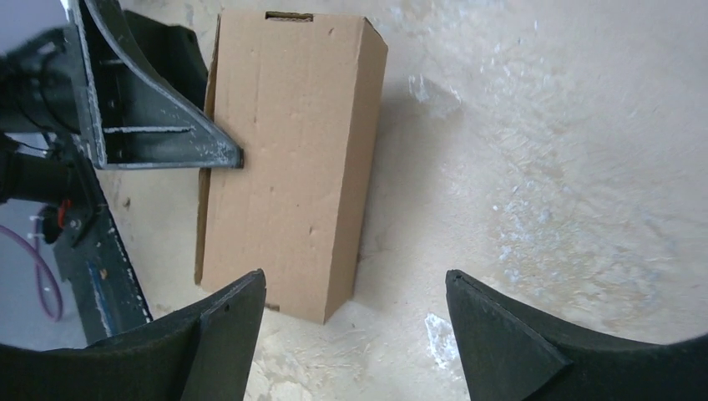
How far do the fingertips need to slide left or right to match up with the box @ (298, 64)?
=> left by 3.3 cm
How much farther forward along the tool axis is the box than the fingertips?
=> roughly 12.9 cm
